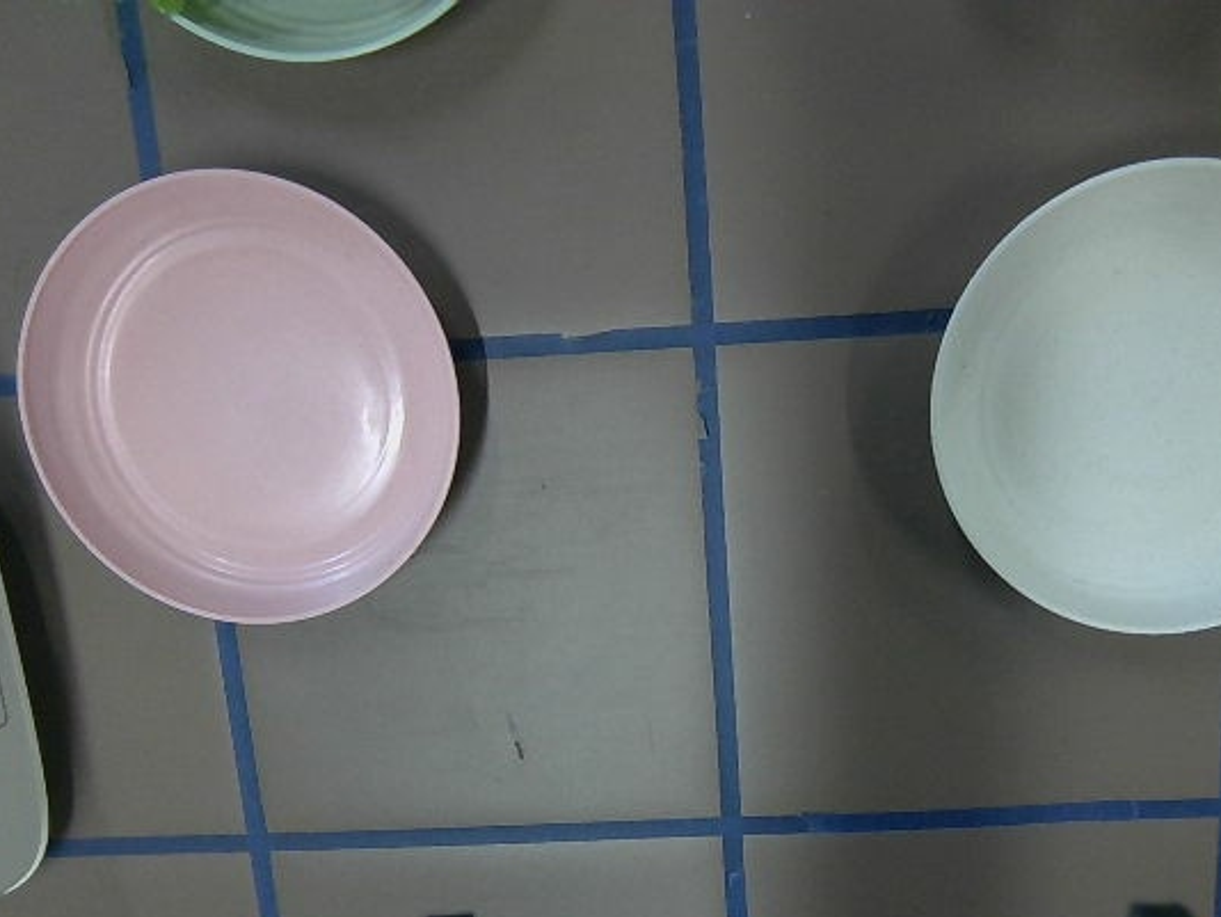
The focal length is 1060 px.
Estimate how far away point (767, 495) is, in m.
0.486
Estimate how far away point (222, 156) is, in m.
0.468
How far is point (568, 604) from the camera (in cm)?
50.2
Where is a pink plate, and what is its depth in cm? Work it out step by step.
Pixel: (236, 371)
Endpoints: (72, 231), (402, 561)
Size in pixels = √((402 − 72)² + (561 − 231)²) = 467 px
Actual size ≈ 19.8 cm
Depth = focal length × actual size ÷ size in pixels = 1060 × 19.8 ÷ 467 = 44.9 cm
